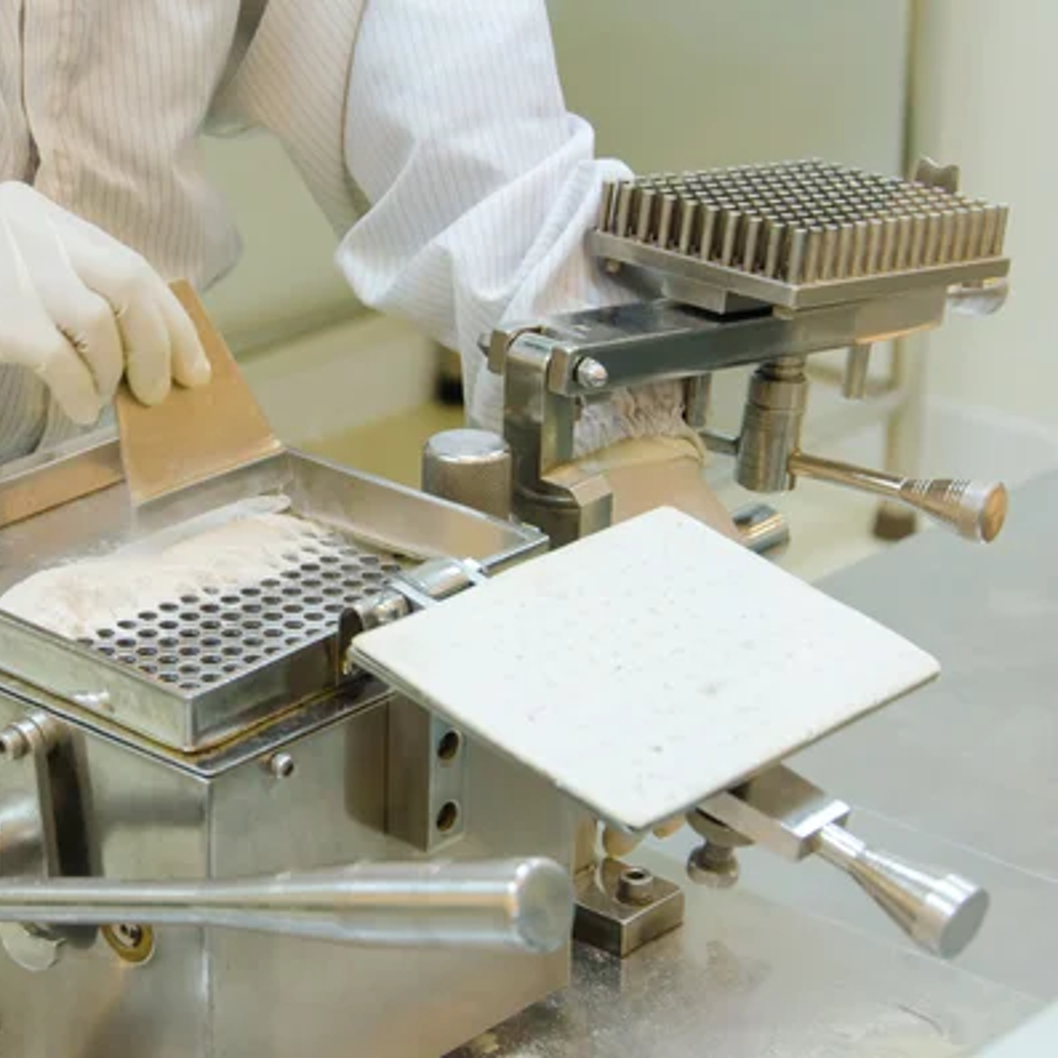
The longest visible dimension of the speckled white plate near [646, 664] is 17.3cm.
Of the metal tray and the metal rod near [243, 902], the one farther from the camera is the metal tray.
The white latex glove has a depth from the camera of 95.6cm.
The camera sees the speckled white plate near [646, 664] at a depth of 85.8cm.
